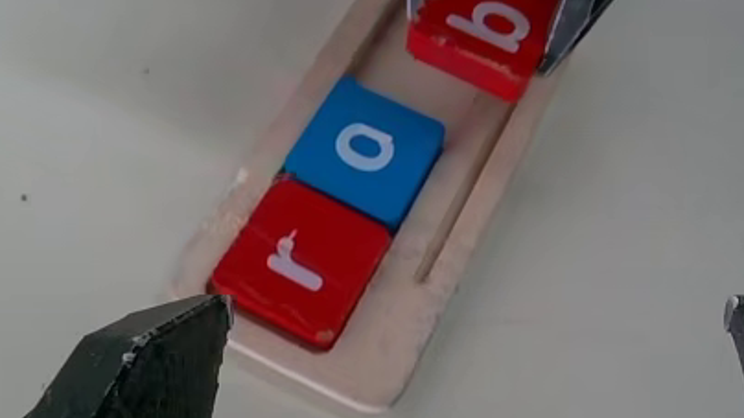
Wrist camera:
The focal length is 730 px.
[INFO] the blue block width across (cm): 3
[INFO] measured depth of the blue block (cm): 18
